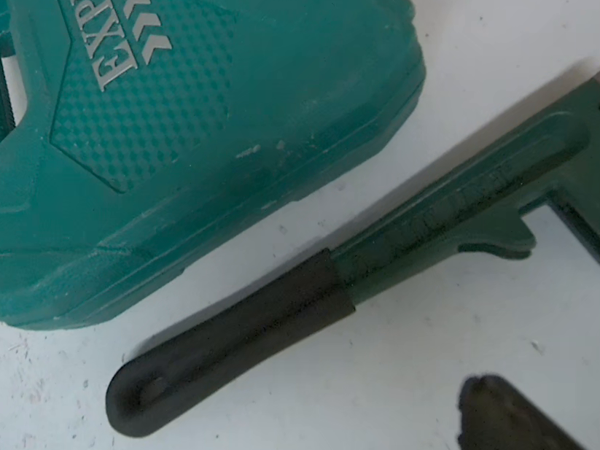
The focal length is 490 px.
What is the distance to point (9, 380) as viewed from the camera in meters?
0.224

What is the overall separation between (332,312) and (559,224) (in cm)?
8.7

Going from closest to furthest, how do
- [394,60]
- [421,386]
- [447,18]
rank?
1. [394,60]
2. [421,386]
3. [447,18]

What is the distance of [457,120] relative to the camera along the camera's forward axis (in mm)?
216

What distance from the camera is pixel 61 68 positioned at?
198mm

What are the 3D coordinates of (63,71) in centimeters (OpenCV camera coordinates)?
(-10.6, -6.4, 19.8)

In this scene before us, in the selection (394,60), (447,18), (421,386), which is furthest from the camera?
(447,18)

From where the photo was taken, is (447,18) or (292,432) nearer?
(292,432)

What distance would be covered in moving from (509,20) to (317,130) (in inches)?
4.43

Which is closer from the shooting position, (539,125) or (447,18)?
(539,125)

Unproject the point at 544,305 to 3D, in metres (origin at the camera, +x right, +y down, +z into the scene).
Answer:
(0.081, 0.023, 0.194)

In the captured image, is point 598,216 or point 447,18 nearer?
point 598,216

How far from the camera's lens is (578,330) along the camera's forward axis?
0.625 feet

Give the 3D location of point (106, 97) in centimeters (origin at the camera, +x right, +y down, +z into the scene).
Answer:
(-8.1, -5.0, 19.0)

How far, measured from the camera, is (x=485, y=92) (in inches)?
8.55

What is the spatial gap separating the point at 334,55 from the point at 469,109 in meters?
0.072

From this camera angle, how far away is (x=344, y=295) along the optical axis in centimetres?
19.0

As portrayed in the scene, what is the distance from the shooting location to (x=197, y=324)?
0.665 ft

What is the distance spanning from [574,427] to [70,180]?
189 millimetres

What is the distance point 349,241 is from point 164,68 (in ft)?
0.320

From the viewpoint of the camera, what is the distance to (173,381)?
19.8 cm

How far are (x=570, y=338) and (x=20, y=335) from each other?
0.227 meters

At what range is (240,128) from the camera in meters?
0.173
